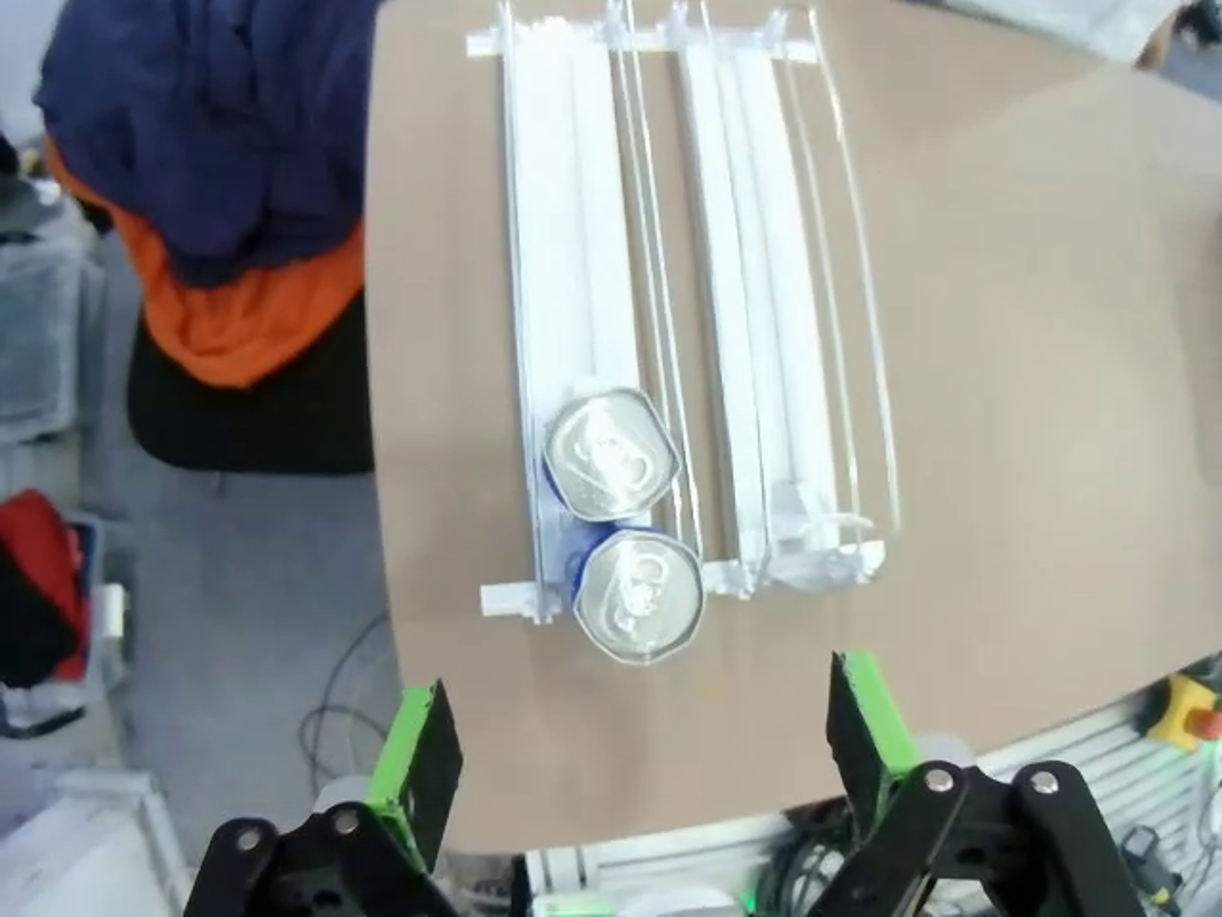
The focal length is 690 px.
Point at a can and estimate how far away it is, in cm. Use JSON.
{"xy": [608, 449], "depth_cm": 25.7}
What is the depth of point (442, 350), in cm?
38.7
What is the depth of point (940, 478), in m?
0.43
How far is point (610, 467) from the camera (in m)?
0.26
